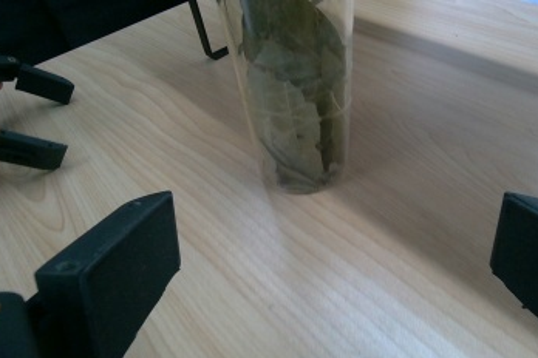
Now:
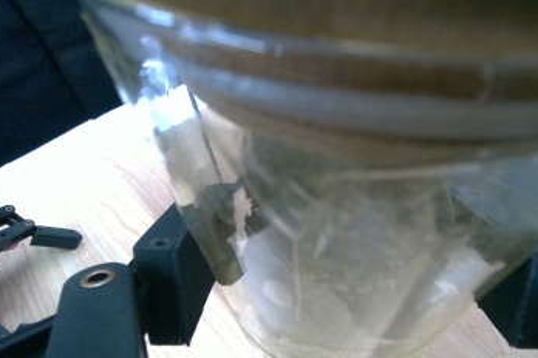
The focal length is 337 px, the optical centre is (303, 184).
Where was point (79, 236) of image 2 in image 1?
[69, 84]
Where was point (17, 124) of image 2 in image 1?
hidden
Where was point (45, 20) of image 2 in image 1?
out of view
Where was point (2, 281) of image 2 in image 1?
out of view
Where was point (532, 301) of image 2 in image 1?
on the gripper
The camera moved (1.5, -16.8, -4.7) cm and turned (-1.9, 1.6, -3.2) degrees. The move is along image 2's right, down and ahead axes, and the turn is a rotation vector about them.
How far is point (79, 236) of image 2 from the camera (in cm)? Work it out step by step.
In image 1: (69, 84)
Lens distortion: small
Without the rotation = (69, 84) rotated by (1.9, -1.6, 3.2) degrees = (59, 56)
Shift in y = 56 − 236 = -180 px
Pixels from centre = 56 − 184 = -128 px
Depth = (focal length × move down − pixels from centre × move ahead) ÷ shift = (337 × (-16.8) − (-128) × (-4.7)) ÷ (-180) = (-5661.6 − 601.6) ÷ (-180) = -6263.2 ÷ (-180) = 34.8 cm
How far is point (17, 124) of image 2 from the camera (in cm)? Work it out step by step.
In image 1: hidden, so can't triangulate
Depth ≈ 97.1 cm
